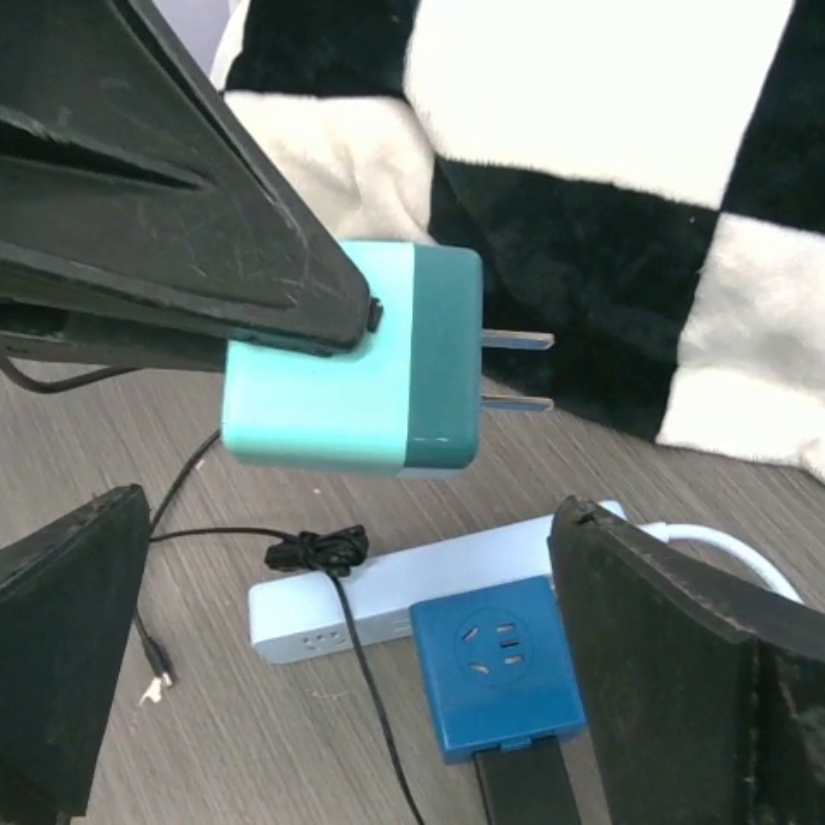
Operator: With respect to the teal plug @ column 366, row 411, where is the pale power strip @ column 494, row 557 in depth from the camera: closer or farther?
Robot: farther
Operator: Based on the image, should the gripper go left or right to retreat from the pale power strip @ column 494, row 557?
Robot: left
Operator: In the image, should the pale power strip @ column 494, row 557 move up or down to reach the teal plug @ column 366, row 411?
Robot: up
